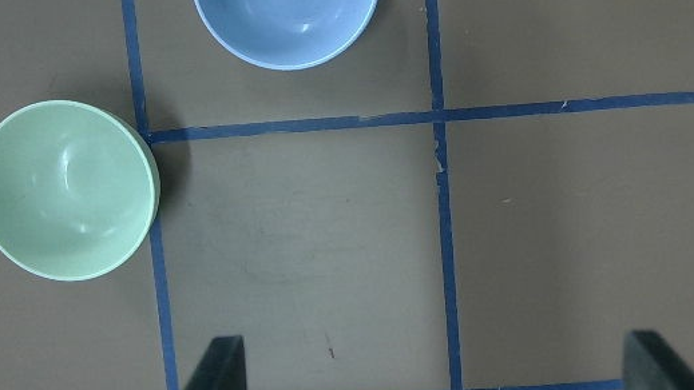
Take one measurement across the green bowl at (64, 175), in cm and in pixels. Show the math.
Real size ≈ 13.0 cm
Edges: (25, 268), (103, 111)
Size in the image = √((103 - 25)² + (268 - 111)²) = 175 px
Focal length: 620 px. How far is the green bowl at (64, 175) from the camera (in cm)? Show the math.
Distance from the camera = focal length × real size / size in the image = 620 × 13.0 / 175 = 46.1 cm
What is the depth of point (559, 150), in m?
0.504
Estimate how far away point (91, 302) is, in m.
0.524
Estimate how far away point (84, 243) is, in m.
0.494
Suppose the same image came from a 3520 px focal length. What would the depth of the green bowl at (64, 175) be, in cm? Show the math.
Distance from the camera = focal length × real size / size in the image = 3520 × 13.0 / 175 = 261.5 cm
